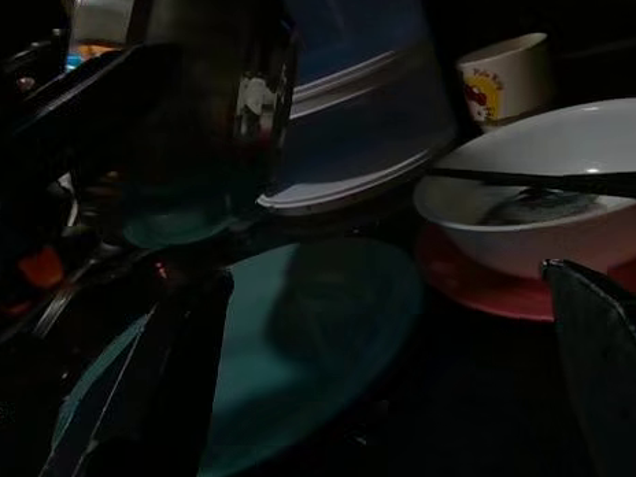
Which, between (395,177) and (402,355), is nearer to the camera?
(402,355)

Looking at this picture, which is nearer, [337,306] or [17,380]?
[337,306]

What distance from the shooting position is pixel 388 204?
481 mm

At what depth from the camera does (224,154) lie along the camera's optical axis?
230 millimetres

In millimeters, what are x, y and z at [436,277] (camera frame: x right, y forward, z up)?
(62, 287, -20)

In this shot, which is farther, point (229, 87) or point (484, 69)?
point (484, 69)

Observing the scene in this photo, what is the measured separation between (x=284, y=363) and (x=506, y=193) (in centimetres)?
17.4

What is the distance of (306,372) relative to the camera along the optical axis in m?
0.259

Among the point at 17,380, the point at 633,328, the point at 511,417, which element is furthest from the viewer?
the point at 17,380

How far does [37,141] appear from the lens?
0.192m

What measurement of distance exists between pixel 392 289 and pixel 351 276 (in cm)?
3.7

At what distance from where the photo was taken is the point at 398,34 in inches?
19.74

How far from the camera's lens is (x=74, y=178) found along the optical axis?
20.6 centimetres

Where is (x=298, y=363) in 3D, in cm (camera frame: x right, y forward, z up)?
(-0.9, 26.9, -5.9)

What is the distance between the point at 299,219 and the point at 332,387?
1.022 feet

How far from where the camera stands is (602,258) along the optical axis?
23.4 centimetres

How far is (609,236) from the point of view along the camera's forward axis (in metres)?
0.228

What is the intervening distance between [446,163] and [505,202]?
0.152 ft

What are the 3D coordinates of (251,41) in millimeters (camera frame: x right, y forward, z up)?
(-28, 228, 83)

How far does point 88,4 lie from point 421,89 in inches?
14.16

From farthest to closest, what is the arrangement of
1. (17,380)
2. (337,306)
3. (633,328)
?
(17,380) → (337,306) → (633,328)

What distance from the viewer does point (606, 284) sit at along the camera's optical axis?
0.088 meters

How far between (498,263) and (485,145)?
0.403 feet
